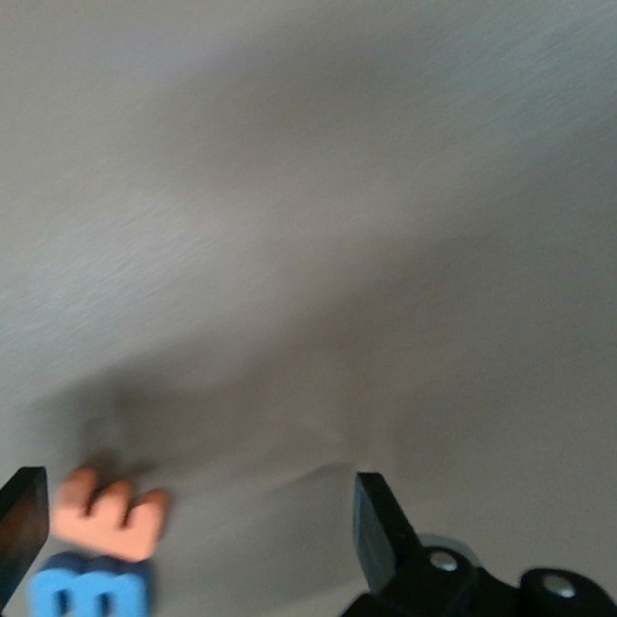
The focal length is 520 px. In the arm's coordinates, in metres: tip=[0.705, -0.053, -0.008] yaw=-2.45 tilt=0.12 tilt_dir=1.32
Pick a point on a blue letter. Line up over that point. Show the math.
Blue letter: at (90, 589)
Going straight down, the gripper lands at: (201, 496)
Gap right in the picture ≈ -0.035 m
Gap up in the picture ≈ -0.030 m
Picture right, in the arm's axes = (cos(yaw), sin(yaw)) = (cos(-2.45), sin(-2.45)) = (-0.770, -0.638)
Picture up, in the arm's axes = (-sin(yaw), cos(yaw)) = (0.638, -0.770)
Move = gap right × picture right + gap up × picture up = -0.035 × (-0.770, -0.638) + (-0.030) × (0.638, -0.770) = (0.008, 0.045) m
Target = tip + move = (0.705, -0.053) + (0.008, 0.045) = (0.713, -0.008) m
Distance to move = √(0.008² + 0.045²) = 0.046 m
Lined up to begin with (within 0.02 m)? 0.046 ≥ 0.02, so no
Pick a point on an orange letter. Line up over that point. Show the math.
Orange letter: at (111, 512)
Going straight down, the gripper lands at: (201, 496)
Gap right in the picture ≈ -0.026 m
Gap up in the picture ≈ 0.000 m
Picture right, in the arm's axes = (cos(yaw), sin(yaw)) = (cos(-2.45), sin(-2.45)) = (-0.770, -0.638)
Picture up, in the arm's axes = (-sin(yaw), cos(yaw)) = (0.638, -0.770)
Move = gap right × picture right + gap up × picture up = -0.026 × (-0.770, -0.638) + 0.000 × (0.638, -0.770) = (0.020, 0.017) m
Target = tip + move = (0.705, -0.053) + (0.020, 0.017) = (0.725, -0.036) m
Distance to move = √(0.020² + 0.017²) = 0.026 m
Lined up to begin with (within 0.02 m)? 0.026 ≥ 0.02, so no
